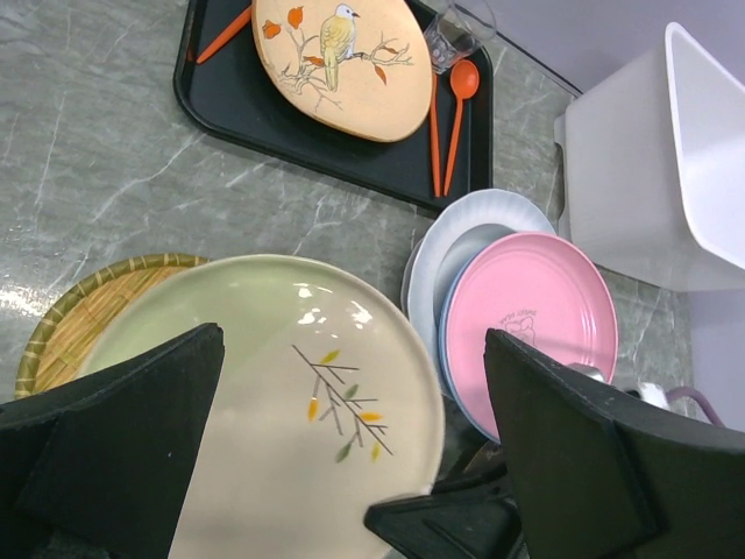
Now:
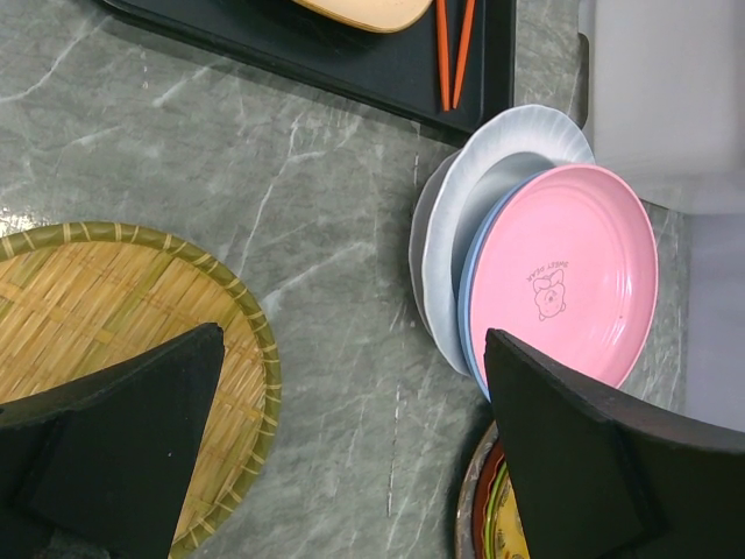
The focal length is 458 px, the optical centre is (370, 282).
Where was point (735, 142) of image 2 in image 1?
[671, 220]
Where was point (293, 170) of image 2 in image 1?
[317, 233]
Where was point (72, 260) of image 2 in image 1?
[166, 278]
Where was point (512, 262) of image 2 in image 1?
[485, 307]
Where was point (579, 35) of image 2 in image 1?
[555, 144]
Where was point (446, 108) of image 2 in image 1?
[437, 195]
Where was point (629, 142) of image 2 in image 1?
[596, 223]
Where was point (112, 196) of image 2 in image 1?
[193, 242]
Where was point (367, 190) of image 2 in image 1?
[373, 251]
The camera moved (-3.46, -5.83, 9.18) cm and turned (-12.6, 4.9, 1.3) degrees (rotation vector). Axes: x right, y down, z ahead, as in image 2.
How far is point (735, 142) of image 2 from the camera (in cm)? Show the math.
Match in image 1: (671, 220)
Lens distortion: small
Without the rotation = (671, 220) rotated by (12.6, -4.9, -1.3) degrees = (630, 112)
Parallax in x = 630 − 735 = -105 px
Pixels from centre = 630 − 370 = 260 px
Depth = (focal length × move right − pixels from centre × move ahead) / parallax = (458 × (-3.46) − 260 × 9.18) / (-105) = (-1584.68 − 2386.8) / (-105) = -3971.48 / (-105) = 37.8 cm
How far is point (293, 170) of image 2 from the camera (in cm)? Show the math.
Match in image 1: (317, 233)
Lens distortion: small
Without the rotation = (317, 233) rotated by (12.6, -4.9, -1.3) degrees = (271, 127)
Parallax in y = 127 − 170 = -43 px
Pixels from centre = 127 − 282 = -155 px
Depth = (focal length × move down − pixels from centre × move ahead) / parallax = (458 × (-5.83) − (-155) × 9.18) / (-43) = (-2670.14 − (-1422.9)) / (-43) = -1247.24 / (-43) = 29.0 cm
